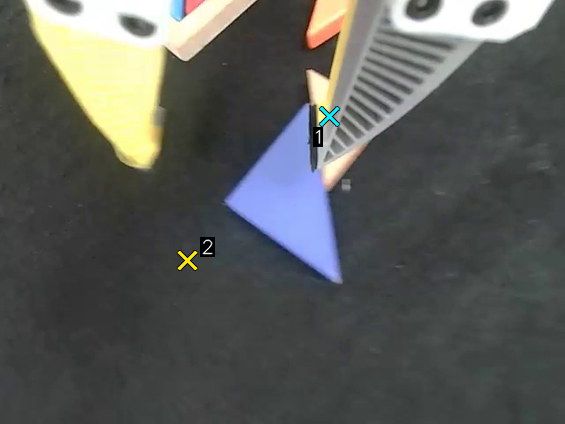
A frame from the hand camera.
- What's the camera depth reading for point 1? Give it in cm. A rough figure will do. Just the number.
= 11
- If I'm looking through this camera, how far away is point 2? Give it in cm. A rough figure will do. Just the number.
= 14
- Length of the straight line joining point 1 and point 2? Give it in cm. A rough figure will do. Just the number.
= 7
